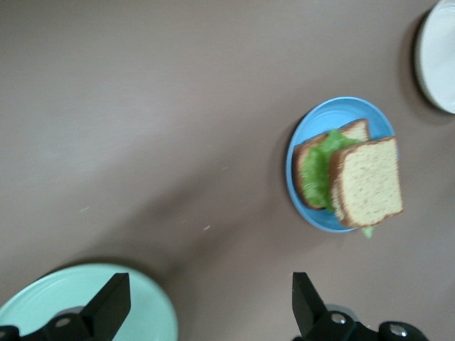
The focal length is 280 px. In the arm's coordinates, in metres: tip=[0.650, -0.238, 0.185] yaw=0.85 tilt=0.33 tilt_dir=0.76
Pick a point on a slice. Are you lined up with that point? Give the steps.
Slice: pixel (365, 192)
Going straight down, the gripper lands at: (170, 205)
Error right in the picture ≈ 0.240 m
Error up in the picture ≈ 0.013 m
Picture right, in the arm's axes = (cos(yaw), sin(yaw)) = (cos(0.85), sin(0.85)) = (0.660, 0.751)
Picture up, in the arm's axes = (-sin(yaw), cos(yaw)) = (-0.751, 0.660)
Move = error right × picture right + error up × picture up = 0.240 × (0.660, 0.751) + 0.013 × (-0.751, 0.660) = (0.149, 0.189) m
Target = tip + move = (0.650, -0.238) + (0.149, 0.189) = (0.799, -0.049) m
Distance to move = √(0.149² + 0.189²) = 0.241 m
Lined up (within 0.02 m)? 0.241 ≥ 0.02, so no
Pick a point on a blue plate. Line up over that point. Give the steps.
Blue plate: pixel (335, 113)
Going straight down, the gripper lands at: (170, 205)
Error right in the picture ≈ 0.249 m
Error up in the picture ≈ 0.121 m
Picture right, in the arm's axes = (cos(yaw), sin(yaw)) = (cos(0.85), sin(0.85)) = (0.660, 0.751)
Picture up, in the arm's axes = (-sin(yaw), cos(yaw)) = (-0.751, 0.660)
Move = error right × picture right + error up × picture up = 0.249 × (0.660, 0.751) + 0.121 × (-0.751, 0.660) = (0.073, 0.267) m
Target = tip + move = (0.650, -0.238) + (0.073, 0.267) = (0.723, 0.029) m
Distance to move = √(0.073² + 0.267²) = 0.277 m
Lined up to begin with (within 0.02 m)? 0.277 ≥ 0.02, so no
